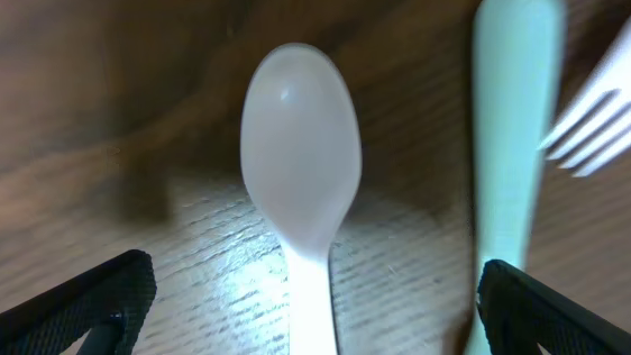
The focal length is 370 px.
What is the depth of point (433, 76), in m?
0.107
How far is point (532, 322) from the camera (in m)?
0.072
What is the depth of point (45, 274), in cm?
11.7
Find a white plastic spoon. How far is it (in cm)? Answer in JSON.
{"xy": [300, 147], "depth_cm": 10.2}
